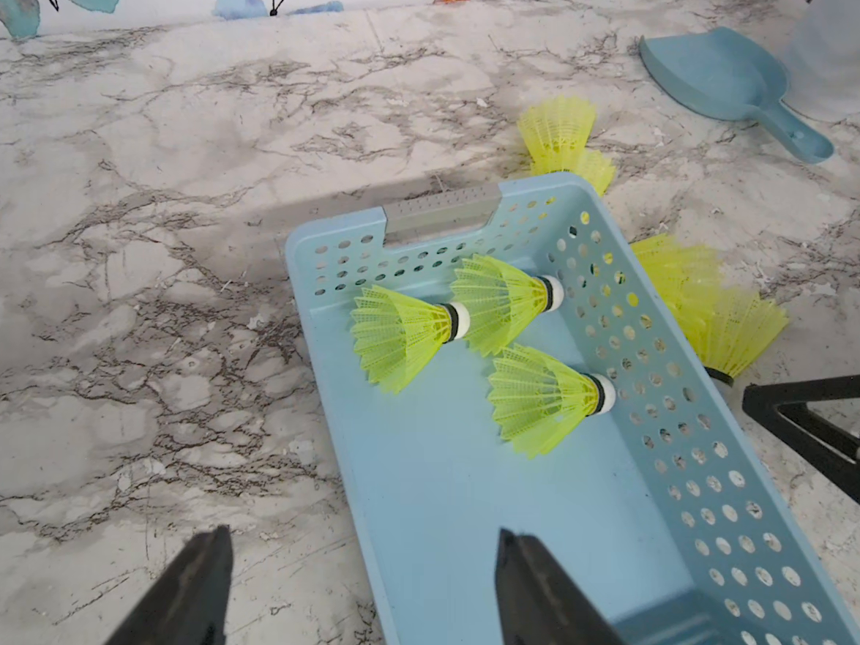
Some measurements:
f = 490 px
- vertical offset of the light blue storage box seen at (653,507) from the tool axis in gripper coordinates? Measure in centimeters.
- The up/down move of the end effector in its own frame that lines it up with the light blue storage box seen at (653,507) is 18.1 centimeters down.
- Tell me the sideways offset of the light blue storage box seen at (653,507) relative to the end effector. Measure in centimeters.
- Approximately 18.9 centimeters to the right.
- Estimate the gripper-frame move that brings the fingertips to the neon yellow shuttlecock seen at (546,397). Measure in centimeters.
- The TCP reaches the neon yellow shuttlecock seen at (546,397) after a tool-frame translation of 11.9 centimeters to the right, 12.1 centimeters down and 18.6 centimeters forward.
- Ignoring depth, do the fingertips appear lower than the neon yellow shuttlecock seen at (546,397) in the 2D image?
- Yep.
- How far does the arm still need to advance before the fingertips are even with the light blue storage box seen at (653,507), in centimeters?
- The light blue storage box seen at (653,507) is 15.7 centimeters ahead.
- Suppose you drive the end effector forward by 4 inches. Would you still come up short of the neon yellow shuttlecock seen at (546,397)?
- yep
